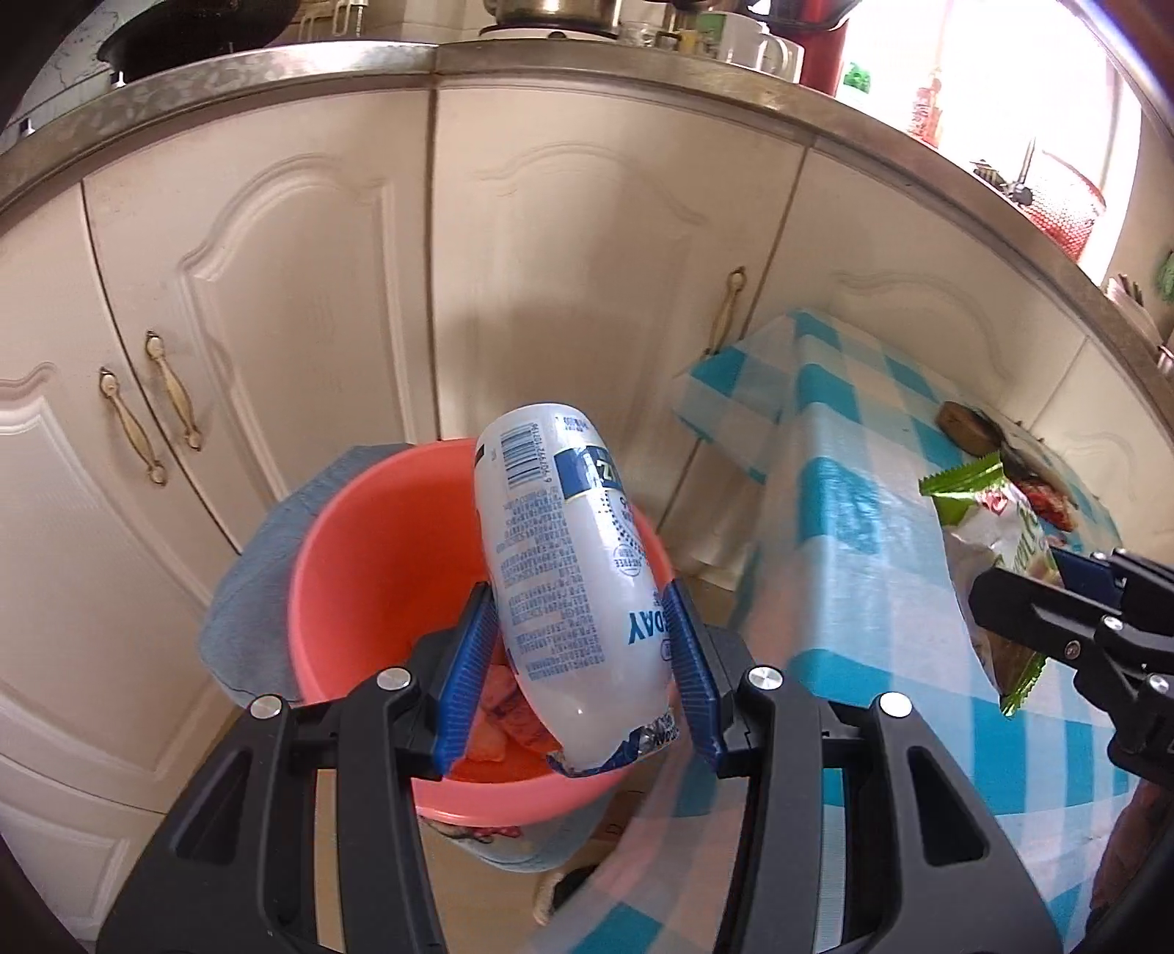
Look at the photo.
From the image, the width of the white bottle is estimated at 37 mm.
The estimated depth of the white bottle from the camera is 95 mm.
